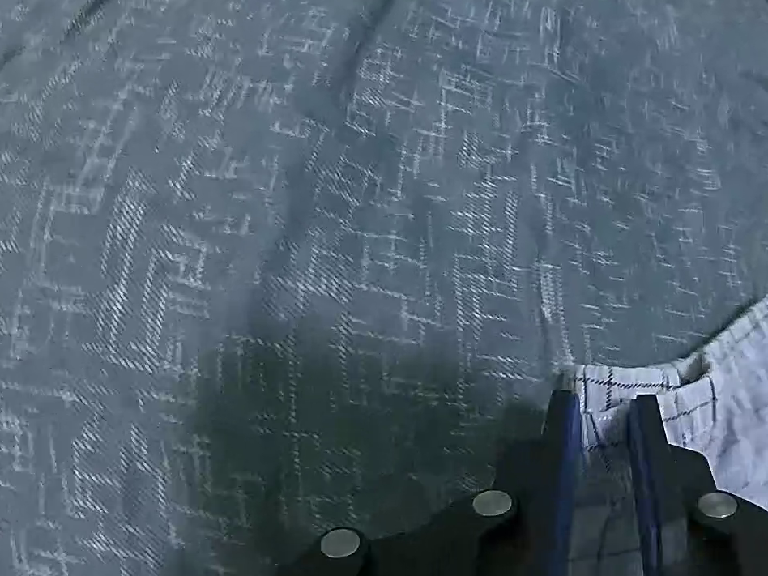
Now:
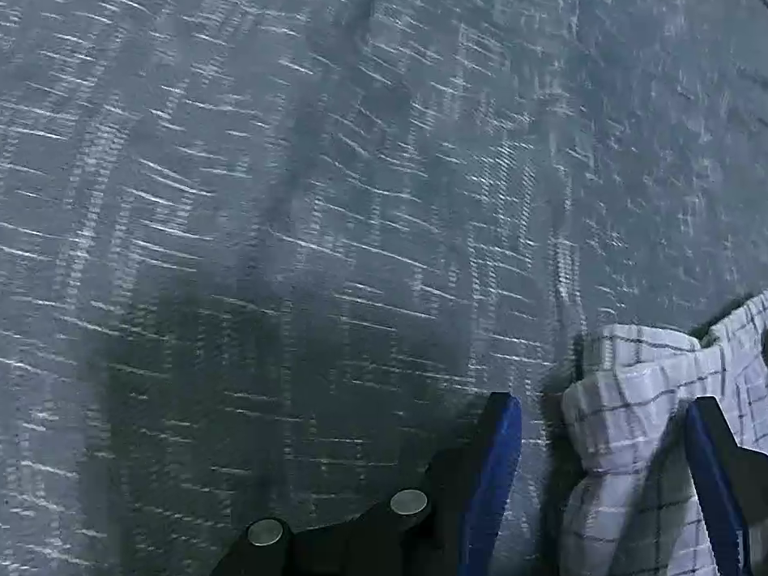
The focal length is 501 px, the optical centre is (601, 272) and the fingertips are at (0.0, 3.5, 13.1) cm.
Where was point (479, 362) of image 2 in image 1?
[466, 380]
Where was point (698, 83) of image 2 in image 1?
[694, 93]
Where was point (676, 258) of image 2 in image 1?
[671, 271]
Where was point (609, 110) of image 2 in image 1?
[596, 133]
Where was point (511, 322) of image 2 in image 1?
[497, 343]
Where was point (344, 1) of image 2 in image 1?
[326, 65]
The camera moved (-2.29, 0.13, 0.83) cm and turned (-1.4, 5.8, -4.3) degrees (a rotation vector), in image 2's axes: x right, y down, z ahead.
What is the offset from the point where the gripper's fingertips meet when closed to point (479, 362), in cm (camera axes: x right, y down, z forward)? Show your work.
Same point in image 1: (466, 380)
Lens distortion: small
Without the rotation = (466, 380) rotated by (1.4, -5.8, 4.3) degrees = (403, 358)
Parallax in x = 403 - 479 = -76 px
Pixels from centre = 403 - 601 = -198 px
Depth = (focal length × move right - pixels from centre × move ahead) / parallax = (501 × (-2.29) - (-198) × 0.83) / (-76) = (-1147.29 - (-164.34)) / (-76) = -982.95 / (-76) = 12.9 cm
Right of the camera = (x - centre x) × depth / focal length = (479 - 601) × 12.9 / 501 = -3.1 cm
Down from the camera = (y - centre y) × depth / focal length = (362 - 272) × 12.9 / 501 = 2.3 cm
Offset = (right, down, depth) - fingertips = (-3.1, 2.3, 12.9) - (0.0, 3.5, 13.1) = (-3.1, -1.2, -0.2) cm
Would closing now pinch that exact spot? maybe
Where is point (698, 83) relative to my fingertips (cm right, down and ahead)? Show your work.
Same point in image 1: (694, 93)
Lens distortion: small
Without the rotation = (694, 93) rotated by (1.4, -5.8, 4.3) degrees = (656, 87)
Parallax in x = 656 - 698 = -42 px
Pixels from centre = 656 - 601 = 55 px
Depth = (focal length × move right - pixels from centre × move ahead) / parallax = (501 × (-2.29) - 55 × 0.83) / (-42) = (-1147.29 - 45.65) / (-42) = -1192.94 / (-42) = 28.4 cm
Right of the camera ≈ 5.9 cm
Down from the camera ≈ -11.4 cm
Offset = (right, down, depth) - fingertips = (5.9, -11.4, 28.4) - (0.0, 3.5, 13.1) = (5.9, -14.9, 15.3) cm
Would closing now pinch that exact spot? no
